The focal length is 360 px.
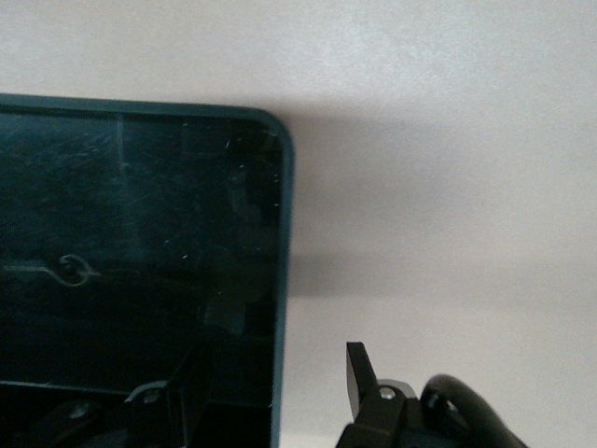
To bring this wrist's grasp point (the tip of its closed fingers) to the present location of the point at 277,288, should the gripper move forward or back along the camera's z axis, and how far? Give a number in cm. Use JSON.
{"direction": "forward", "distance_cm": 8.5}

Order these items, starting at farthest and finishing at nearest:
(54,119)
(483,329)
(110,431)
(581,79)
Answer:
(483,329) > (54,119) > (581,79) > (110,431)

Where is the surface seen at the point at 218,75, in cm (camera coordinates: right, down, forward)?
(-4.8, -8.7, 20.9)

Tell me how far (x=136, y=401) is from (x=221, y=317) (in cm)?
14.4

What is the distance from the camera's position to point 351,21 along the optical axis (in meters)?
0.20

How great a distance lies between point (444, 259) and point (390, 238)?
1.57 inches

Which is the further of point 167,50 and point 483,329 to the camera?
point 483,329

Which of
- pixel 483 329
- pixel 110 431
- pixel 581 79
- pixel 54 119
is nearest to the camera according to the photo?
pixel 110 431

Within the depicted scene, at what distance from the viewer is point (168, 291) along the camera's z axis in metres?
0.25

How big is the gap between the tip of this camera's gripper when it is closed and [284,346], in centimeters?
11.3

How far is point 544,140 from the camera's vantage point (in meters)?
0.21

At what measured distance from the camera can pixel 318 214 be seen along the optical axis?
23.4 centimetres

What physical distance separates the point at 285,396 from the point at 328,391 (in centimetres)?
3.5

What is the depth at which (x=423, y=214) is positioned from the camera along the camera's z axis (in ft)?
0.76

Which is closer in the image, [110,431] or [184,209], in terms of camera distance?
[110,431]

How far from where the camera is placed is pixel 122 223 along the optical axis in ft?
0.80

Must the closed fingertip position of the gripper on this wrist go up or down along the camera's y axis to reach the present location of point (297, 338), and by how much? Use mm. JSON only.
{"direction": "down", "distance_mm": 24}

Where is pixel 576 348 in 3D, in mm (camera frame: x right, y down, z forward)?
(199, 89, 258)

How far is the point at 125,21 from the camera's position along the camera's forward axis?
20.2 centimetres

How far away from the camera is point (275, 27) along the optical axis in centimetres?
19.9

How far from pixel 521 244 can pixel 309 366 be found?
17.3 centimetres

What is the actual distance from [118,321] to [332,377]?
0.542 feet

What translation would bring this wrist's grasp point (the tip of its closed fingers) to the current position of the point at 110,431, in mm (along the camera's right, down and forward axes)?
(-44, 0, -60)

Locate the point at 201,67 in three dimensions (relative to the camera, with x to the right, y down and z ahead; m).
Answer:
(-0.058, -0.092, 0.208)

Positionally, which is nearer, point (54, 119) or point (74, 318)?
point (54, 119)

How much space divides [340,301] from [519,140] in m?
0.15

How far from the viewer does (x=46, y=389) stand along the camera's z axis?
0.913 feet
